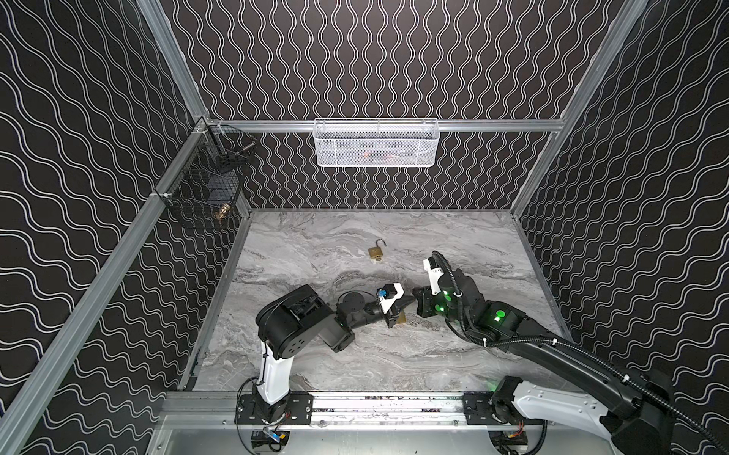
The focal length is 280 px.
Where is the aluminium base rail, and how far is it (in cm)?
(333, 414), 76.0 cm
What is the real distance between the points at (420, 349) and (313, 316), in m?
0.464
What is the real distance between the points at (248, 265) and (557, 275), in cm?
110.9
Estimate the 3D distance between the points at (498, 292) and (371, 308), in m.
0.498
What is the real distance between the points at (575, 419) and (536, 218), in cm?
79.6
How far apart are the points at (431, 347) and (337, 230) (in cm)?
56.5
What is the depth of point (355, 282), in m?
1.015
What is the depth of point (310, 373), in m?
0.822
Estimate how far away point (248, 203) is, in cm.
123.7
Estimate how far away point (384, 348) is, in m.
0.862
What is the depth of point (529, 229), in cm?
119.0
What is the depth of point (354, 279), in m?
1.021
